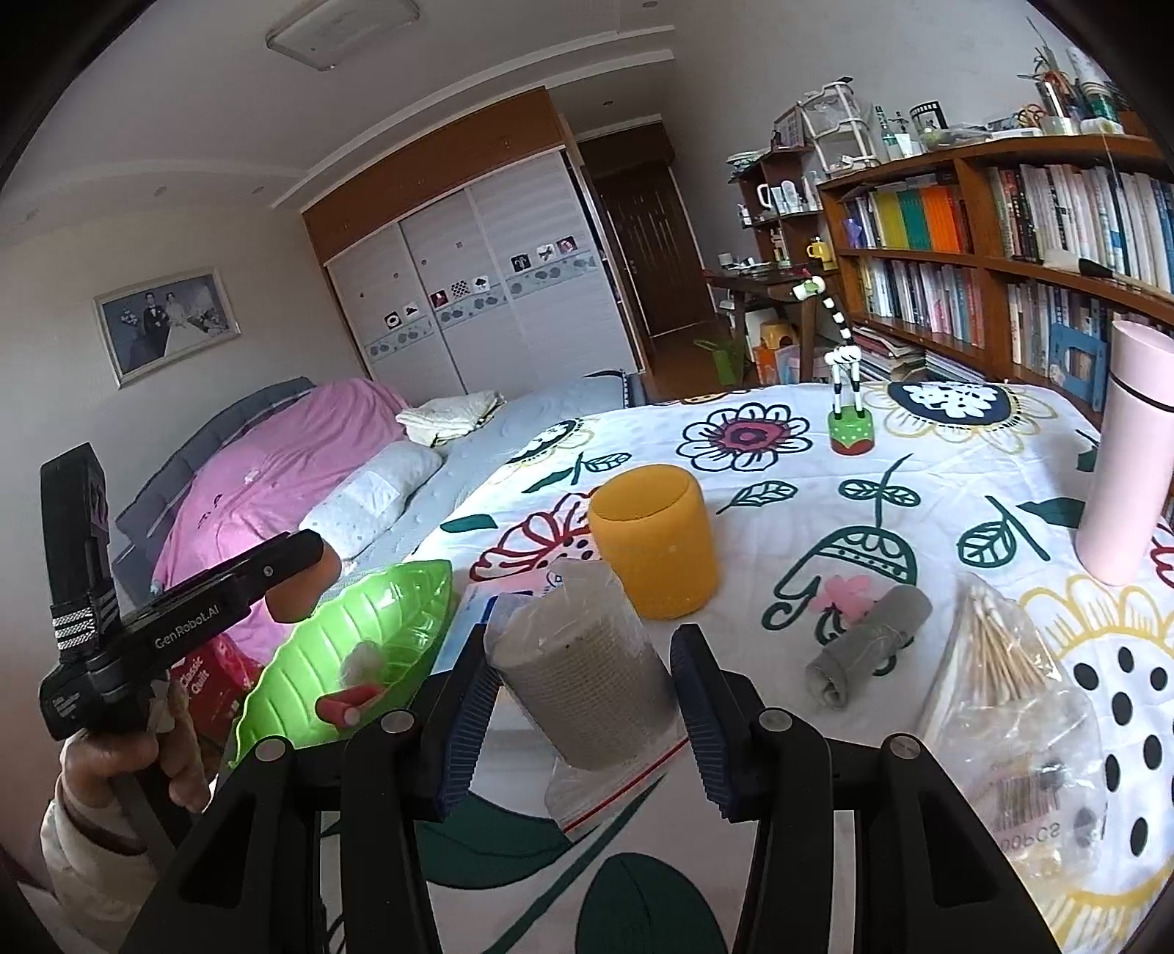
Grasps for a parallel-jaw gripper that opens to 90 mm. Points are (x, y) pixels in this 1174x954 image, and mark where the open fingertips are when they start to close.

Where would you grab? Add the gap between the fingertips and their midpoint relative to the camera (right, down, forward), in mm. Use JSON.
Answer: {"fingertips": [[842, 625], [905, 669]], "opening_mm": 47, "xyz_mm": [150, 68, 199]}

